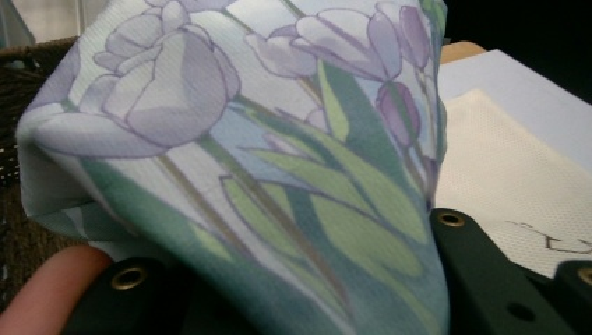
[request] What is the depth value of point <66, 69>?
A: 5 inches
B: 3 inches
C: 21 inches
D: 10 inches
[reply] B
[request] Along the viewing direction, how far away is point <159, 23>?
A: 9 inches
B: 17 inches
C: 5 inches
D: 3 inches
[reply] D
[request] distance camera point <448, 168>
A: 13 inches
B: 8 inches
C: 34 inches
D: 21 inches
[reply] A
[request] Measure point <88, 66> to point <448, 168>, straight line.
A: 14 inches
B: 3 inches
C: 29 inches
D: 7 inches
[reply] A
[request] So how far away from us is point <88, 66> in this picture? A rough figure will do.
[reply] 3 inches.
